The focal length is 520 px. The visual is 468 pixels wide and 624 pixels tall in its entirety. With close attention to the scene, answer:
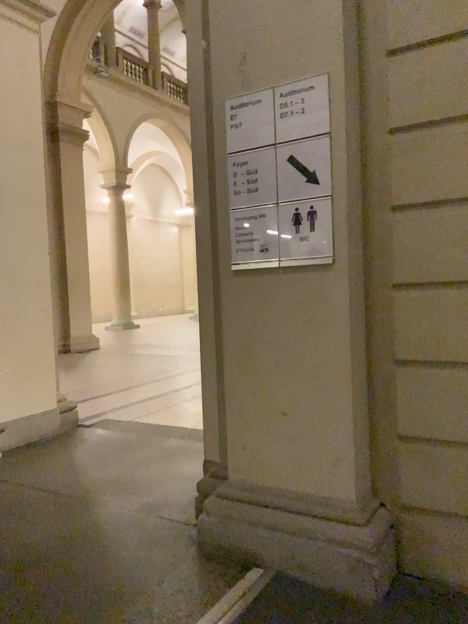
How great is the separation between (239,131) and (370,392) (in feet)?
3.73

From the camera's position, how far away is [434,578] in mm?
1892

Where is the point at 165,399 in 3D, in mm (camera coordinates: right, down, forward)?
(-625, 880, 4816)

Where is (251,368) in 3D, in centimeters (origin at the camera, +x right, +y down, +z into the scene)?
(7, 25, 207)

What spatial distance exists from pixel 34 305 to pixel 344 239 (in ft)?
8.79

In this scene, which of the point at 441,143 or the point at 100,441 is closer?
the point at 441,143

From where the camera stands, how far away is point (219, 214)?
8.00ft

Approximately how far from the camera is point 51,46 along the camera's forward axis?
407 centimetres

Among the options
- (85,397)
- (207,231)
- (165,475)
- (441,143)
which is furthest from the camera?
(85,397)

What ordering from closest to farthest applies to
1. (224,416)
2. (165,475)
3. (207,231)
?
(224,416)
(207,231)
(165,475)

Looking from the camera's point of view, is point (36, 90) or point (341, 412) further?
point (36, 90)

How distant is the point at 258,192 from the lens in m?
2.01

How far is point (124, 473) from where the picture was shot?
305 centimetres

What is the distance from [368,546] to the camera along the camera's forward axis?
1789 mm

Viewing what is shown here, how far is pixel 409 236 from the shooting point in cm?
189

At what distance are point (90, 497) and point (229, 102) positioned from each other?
206 cm

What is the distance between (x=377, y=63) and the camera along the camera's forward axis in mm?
1921

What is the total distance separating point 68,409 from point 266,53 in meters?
2.99

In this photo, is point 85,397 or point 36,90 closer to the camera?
point 36,90

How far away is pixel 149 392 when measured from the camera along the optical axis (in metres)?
5.00

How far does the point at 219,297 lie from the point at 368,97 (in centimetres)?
101

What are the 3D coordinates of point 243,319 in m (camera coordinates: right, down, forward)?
(0.04, 0.06, 2.08)

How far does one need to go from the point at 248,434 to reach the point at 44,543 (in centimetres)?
102
